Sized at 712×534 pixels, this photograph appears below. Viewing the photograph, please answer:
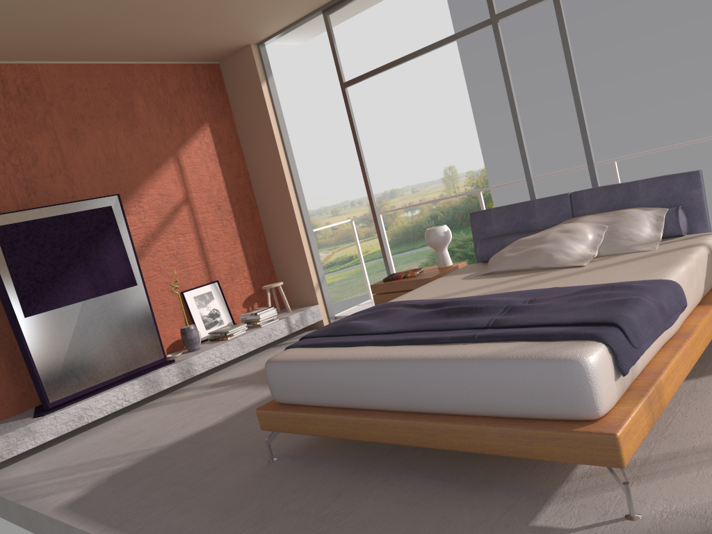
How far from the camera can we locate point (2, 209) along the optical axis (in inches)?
202

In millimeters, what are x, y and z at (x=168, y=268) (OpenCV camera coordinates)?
(-1880, 10, 6186)

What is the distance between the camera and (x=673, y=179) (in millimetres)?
3938

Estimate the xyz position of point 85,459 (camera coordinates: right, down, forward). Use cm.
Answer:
(-187, 134, 427)

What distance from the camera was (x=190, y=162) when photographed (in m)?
6.51

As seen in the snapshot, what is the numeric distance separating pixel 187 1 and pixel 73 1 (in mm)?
883

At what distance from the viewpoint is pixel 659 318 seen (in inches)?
101

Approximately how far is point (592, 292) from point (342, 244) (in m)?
21.2

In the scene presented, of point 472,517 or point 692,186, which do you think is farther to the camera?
point 692,186

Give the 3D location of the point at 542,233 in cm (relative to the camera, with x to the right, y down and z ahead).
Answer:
(123, -22, 407)

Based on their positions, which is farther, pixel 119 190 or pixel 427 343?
pixel 119 190

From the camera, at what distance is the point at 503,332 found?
2.57 metres

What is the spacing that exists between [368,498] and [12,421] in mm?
3471

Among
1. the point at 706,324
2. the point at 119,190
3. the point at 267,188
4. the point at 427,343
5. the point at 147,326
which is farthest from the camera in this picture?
the point at 267,188

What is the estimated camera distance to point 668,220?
381cm

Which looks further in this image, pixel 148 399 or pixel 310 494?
pixel 148 399

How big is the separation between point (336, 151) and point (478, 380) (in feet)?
71.5

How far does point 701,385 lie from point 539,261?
1.19m

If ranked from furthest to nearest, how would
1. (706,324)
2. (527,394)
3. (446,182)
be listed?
(446,182)
(706,324)
(527,394)

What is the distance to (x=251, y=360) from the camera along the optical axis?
20.1 ft

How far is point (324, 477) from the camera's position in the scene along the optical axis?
3.03m

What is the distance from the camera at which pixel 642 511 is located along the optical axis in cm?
212

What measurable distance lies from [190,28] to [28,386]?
11.3 feet
